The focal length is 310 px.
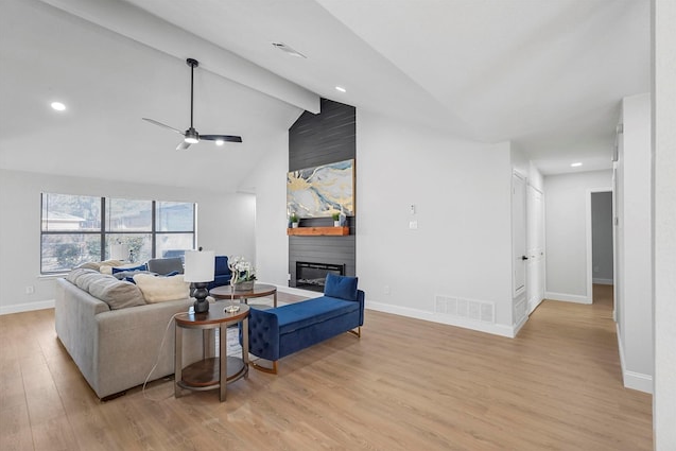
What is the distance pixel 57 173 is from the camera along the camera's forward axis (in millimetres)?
5695

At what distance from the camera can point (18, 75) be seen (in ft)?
12.8

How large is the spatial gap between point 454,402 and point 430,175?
317cm

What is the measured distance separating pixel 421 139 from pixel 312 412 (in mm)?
3983

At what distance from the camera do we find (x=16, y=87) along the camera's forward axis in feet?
13.2

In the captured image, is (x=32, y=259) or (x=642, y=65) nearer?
(x=642, y=65)

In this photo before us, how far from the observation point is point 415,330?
4252mm

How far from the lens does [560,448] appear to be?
1.98m

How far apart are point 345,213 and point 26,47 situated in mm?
4701

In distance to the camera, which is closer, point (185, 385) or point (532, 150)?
point (185, 385)

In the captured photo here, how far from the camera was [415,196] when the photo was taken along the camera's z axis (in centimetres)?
491

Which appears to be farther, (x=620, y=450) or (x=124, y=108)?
(x=124, y=108)

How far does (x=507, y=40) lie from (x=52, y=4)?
13.5 ft

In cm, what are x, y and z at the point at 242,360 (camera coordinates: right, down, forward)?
(-89, 126, 292)

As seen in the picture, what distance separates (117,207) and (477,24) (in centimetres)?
730

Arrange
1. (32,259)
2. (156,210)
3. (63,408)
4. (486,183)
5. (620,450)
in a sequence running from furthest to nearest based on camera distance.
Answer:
(156,210)
(32,259)
(486,183)
(63,408)
(620,450)

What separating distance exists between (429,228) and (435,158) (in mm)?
1058

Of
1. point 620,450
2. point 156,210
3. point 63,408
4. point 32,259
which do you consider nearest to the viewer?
point 620,450

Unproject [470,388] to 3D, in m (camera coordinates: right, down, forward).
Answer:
(1.15, 1.42, 2.71)

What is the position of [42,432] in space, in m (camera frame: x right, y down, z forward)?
(-2.02, 1.42, 2.13)

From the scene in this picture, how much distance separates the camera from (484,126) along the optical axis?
11.7 ft

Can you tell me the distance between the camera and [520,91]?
2711mm

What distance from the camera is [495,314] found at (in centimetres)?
412
